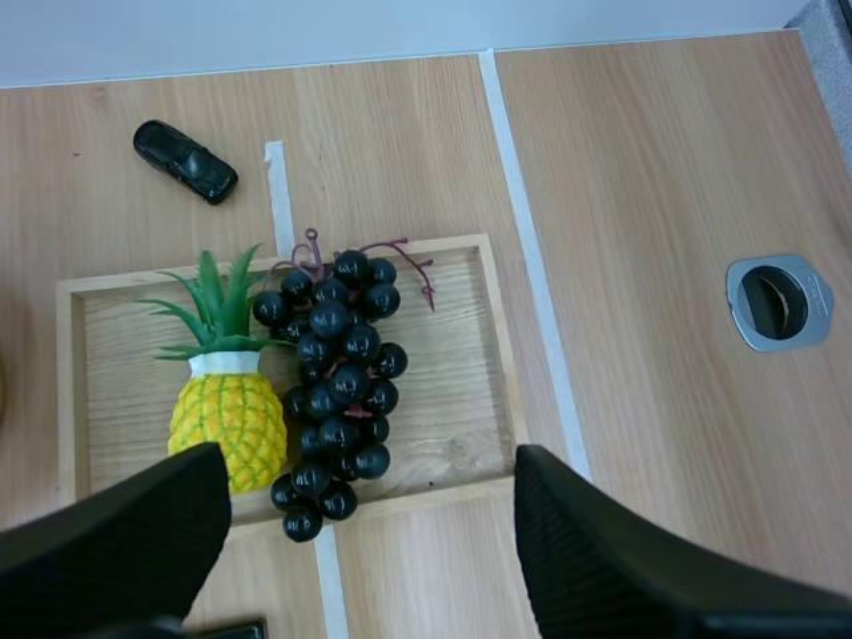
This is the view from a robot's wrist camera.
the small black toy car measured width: 2.6 centimeters
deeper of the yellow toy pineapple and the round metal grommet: the round metal grommet
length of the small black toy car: 7.0 centimeters
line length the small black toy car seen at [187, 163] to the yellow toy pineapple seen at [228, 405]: 16.8 centimeters
